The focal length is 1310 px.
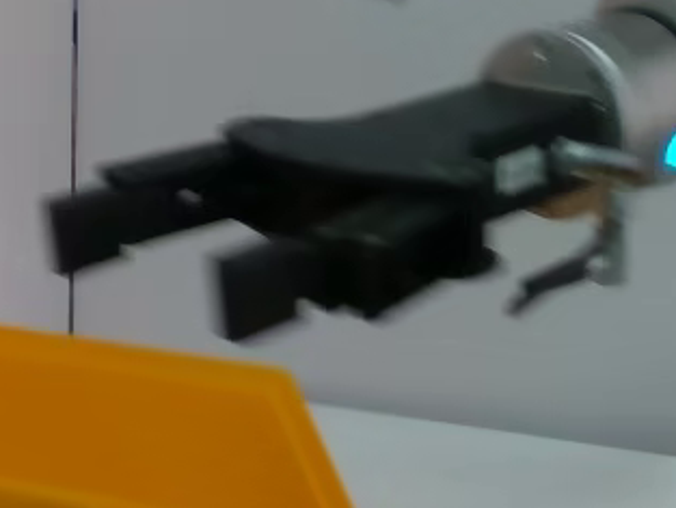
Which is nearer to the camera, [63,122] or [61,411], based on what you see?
[61,411]

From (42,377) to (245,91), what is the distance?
1.102 ft

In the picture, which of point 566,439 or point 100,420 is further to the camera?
point 566,439

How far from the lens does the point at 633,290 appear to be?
77.8cm

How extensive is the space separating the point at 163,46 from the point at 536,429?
33.0 cm

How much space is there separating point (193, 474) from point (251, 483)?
0.024 m

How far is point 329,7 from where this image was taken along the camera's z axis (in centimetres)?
78.8

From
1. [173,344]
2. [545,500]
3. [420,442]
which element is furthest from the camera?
[173,344]

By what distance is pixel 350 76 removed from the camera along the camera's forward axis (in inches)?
31.25

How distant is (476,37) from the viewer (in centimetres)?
77.1

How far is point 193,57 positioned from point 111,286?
0.160 metres

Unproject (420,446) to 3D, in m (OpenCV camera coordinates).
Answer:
(0.047, 0.111, 0.760)

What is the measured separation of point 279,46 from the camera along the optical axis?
0.801 meters

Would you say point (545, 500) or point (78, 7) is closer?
point (545, 500)

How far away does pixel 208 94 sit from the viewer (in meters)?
0.817

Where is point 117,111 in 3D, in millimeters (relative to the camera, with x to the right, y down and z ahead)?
(-139, -90, 833)

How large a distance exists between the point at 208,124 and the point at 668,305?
0.989ft

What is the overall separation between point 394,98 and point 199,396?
13.43 inches

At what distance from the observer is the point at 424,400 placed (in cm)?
82.1

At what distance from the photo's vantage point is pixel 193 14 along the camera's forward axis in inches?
31.85

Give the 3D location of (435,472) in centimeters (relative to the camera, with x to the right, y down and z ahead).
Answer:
(5.4, 12.0, 72.5)

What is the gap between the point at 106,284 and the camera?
85.9 centimetres

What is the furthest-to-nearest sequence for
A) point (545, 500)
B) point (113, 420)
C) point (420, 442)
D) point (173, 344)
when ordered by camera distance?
point (173, 344) > point (420, 442) > point (545, 500) > point (113, 420)
